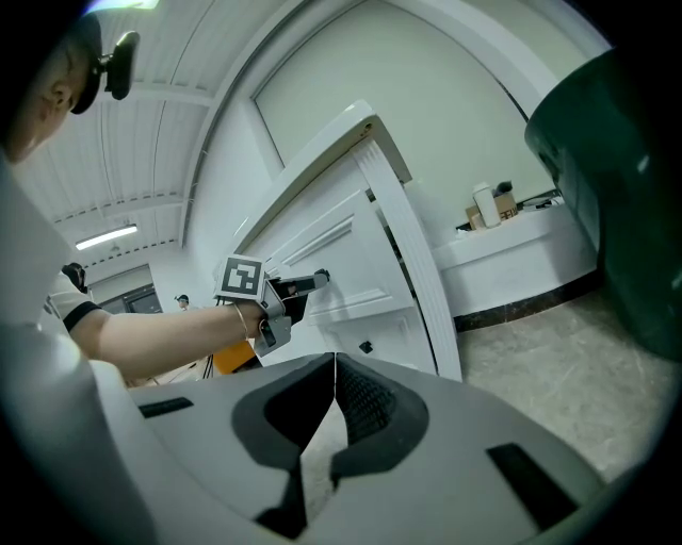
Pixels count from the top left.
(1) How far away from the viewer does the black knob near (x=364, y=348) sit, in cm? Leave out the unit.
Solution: 37.4
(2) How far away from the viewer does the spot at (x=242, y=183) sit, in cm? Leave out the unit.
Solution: 119.3
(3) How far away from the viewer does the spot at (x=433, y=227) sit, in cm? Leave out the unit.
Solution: 66.5
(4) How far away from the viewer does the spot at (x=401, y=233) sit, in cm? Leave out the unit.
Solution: 26.8
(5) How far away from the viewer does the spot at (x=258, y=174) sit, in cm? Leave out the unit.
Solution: 104.9
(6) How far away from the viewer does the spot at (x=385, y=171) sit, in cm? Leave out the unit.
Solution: 24.8
